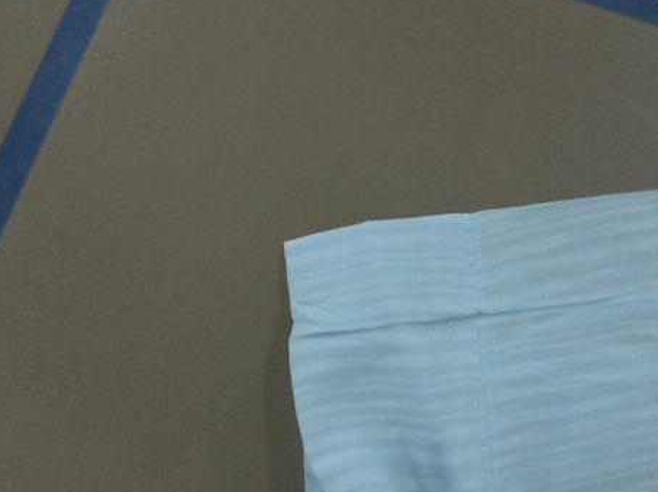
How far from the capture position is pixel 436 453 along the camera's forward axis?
0.162 m

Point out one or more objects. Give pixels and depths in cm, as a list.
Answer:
- cuff (458, 366): 16.8 cm

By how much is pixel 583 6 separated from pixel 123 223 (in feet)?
0.462

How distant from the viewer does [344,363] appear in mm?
167

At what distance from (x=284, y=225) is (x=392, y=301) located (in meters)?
0.034

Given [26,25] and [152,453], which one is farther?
[26,25]

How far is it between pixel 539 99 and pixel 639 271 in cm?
5.3

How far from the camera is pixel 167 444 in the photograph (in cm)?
16.5

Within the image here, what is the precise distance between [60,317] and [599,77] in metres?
0.157

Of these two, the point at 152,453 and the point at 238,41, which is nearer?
the point at 152,453

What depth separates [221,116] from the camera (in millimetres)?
181

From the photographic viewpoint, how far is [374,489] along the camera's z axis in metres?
0.160

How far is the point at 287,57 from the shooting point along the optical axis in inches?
7.28

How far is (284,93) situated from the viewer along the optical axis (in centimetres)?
18.3

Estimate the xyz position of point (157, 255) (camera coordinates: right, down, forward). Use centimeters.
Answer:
(-4.4, 0.2, 17.4)

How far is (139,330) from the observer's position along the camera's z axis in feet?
0.557

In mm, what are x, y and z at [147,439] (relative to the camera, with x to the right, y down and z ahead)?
(-44, 47, 165)
